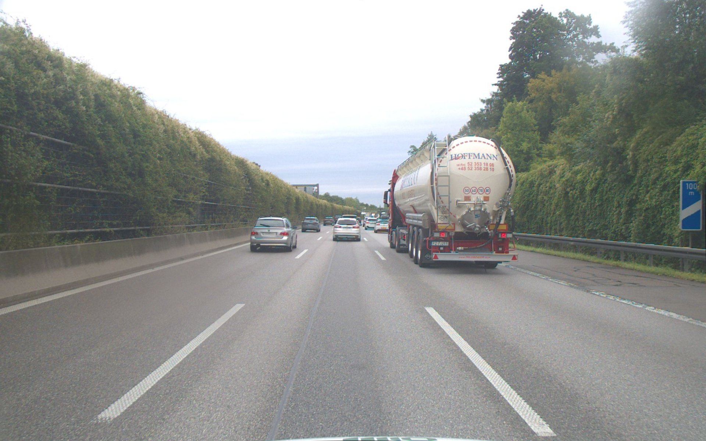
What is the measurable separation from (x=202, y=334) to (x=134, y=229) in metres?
11.9

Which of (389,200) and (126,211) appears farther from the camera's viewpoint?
(389,200)

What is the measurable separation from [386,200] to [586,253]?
10.6 meters

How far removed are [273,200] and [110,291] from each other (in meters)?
38.2

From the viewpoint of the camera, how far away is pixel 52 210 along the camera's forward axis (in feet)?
43.8

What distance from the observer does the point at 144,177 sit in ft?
61.8

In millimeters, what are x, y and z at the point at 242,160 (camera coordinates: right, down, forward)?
(-7651, -3567, 39066)

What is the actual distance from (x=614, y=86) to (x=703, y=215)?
258 inches

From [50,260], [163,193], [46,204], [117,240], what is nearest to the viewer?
[50,260]

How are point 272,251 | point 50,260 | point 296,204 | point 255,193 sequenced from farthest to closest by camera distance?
point 296,204, point 255,193, point 272,251, point 50,260

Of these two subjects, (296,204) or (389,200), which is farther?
(296,204)

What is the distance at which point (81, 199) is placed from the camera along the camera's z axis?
48.4 ft

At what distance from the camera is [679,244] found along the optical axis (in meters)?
20.5

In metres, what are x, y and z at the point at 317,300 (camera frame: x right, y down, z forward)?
(-0.75, 1.47, 10.97)

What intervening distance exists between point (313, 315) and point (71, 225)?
8.14 metres

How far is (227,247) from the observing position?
92.6 ft

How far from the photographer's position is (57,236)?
13.5 metres

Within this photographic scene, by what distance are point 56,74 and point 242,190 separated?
2479 centimetres

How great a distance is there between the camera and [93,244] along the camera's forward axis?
14.0 metres

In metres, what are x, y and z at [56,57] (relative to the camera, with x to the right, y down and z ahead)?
(-6.73, -3.38, 13.23)

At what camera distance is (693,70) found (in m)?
20.9

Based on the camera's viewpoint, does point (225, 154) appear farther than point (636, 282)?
Yes

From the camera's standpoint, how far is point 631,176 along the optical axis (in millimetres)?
23649
